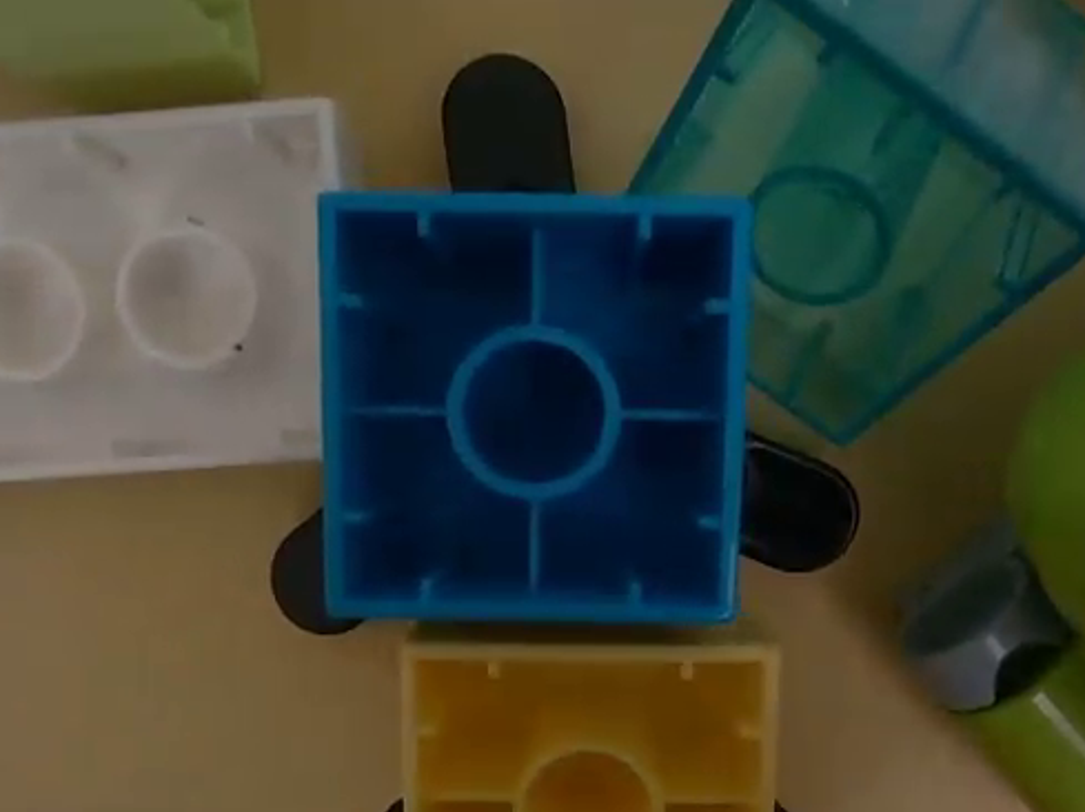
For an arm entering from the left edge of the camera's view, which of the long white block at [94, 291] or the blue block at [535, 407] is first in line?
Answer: The long white block
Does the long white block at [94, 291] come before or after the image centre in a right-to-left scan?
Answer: After
